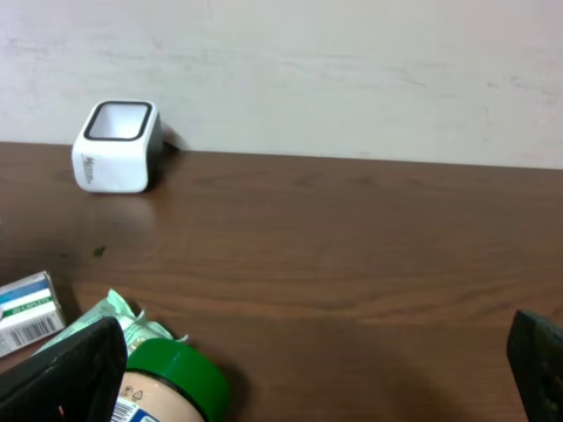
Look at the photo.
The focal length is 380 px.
The spot at pixel (445, 204) appears at a camera distance of 48.3 cm.
As far as I can tell, the spot at pixel (248, 21) is 51.1 cm from the camera.
The estimated distance from the spot at pixel (445, 204) to the spot at pixel (248, 21) is 35.7 cm.
The distance from the spot at pixel (333, 117) to the spot at pixel (75, 215) is 36.4 cm.
The spot at pixel (333, 117) lies at roughly 56.7 cm from the camera.
Between the spot at pixel (75, 215) and the spot at pixel (103, 50), the object deeper in the scene is the spot at pixel (103, 50).
Of the pair the spot at pixel (378, 28) and the spot at pixel (516, 242), the one farther out is the spot at pixel (378, 28).
The distance from the spot at pixel (378, 28) to the spot at pixel (516, 242) is 32.6 cm.
